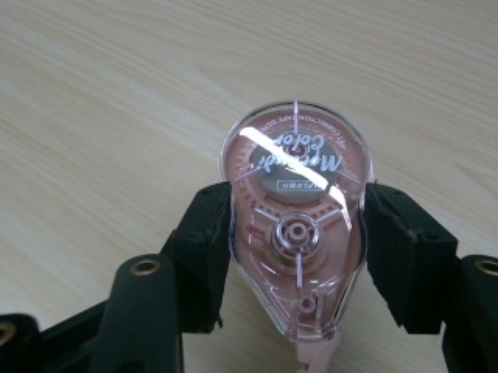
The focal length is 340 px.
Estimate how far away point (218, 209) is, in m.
0.081
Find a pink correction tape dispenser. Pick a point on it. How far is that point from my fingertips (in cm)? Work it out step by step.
Where the fingertips would meet: pixel (295, 205), depth ~ 11.2 cm
Pink correction tape dispenser: pixel (294, 159), depth ~ 9.4 cm
Ahead = object depth - fingertip depth = 9.4 - 11.2 = -1.8 cm
Right of the fingertips ~ -0.2 cm
Down from the fingertips ~ -1.4 cm
Straight-line distance = sqrt(ahead**2 + right**2 + down**2) = sqrt((-1.8)**2 + (-0.2)**2 + (-1.4)**2) = 2.3 cm
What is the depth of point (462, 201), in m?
0.166
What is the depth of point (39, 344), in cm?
5.7
